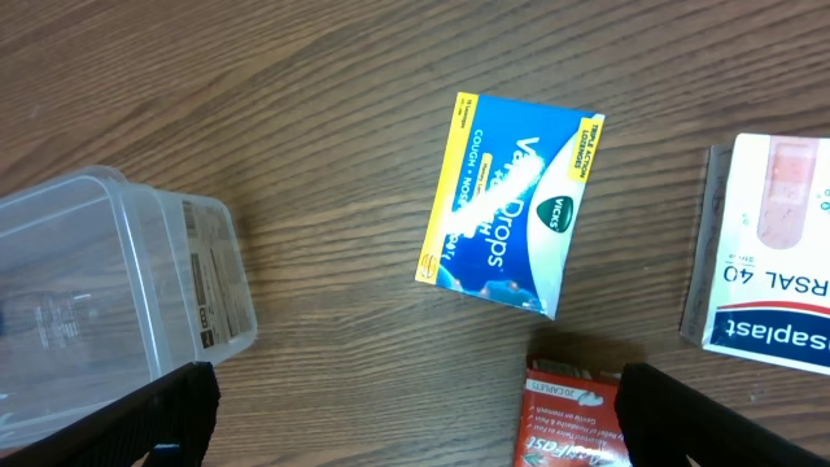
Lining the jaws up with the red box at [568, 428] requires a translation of 8.4 centimeters right and 11.7 centimeters down.
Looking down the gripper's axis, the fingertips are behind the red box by 8.8 centimeters.
